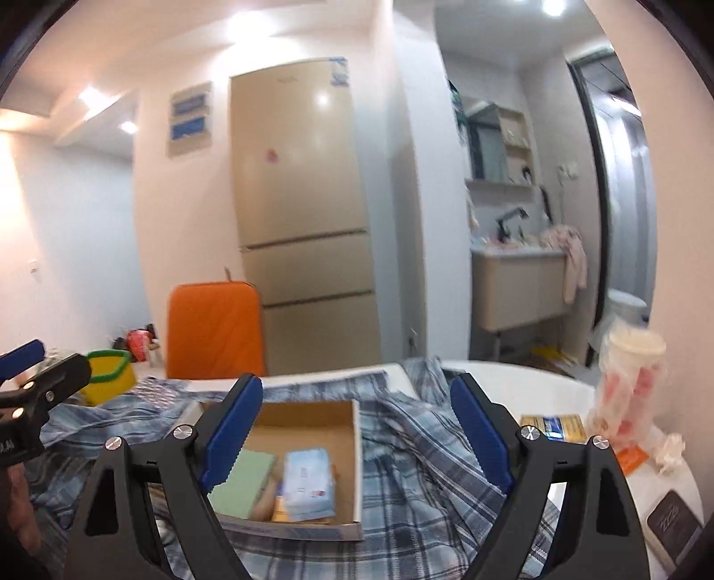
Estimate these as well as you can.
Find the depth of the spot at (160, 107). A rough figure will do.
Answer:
113 centimetres
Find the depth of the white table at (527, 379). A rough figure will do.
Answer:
38 centimetres
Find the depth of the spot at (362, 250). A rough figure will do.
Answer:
107 centimetres
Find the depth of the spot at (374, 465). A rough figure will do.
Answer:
27 centimetres
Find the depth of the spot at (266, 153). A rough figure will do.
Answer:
92 centimetres
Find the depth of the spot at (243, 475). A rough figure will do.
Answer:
23 centimetres
